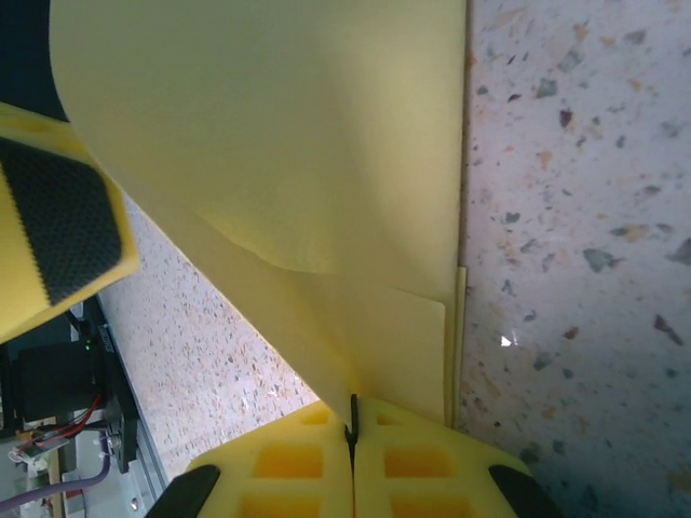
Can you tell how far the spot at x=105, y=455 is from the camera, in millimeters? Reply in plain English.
The spot at x=105, y=455 has a depth from the camera of 419 mm.
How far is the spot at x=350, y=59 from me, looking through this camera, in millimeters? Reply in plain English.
The estimated depth of the spot at x=350, y=59 from the camera is 84 mm.
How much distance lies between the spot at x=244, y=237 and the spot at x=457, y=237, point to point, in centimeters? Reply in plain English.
From the spot at x=244, y=237 to the spot at x=457, y=237 it is 4.9 cm.
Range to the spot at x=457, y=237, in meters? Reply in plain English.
From the lens, the spot at x=457, y=237 is about 0.078 m away.
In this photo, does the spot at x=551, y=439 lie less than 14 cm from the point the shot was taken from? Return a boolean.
true
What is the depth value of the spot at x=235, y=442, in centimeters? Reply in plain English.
In camera coordinates, the spot at x=235, y=442 has a depth of 6.9 cm.
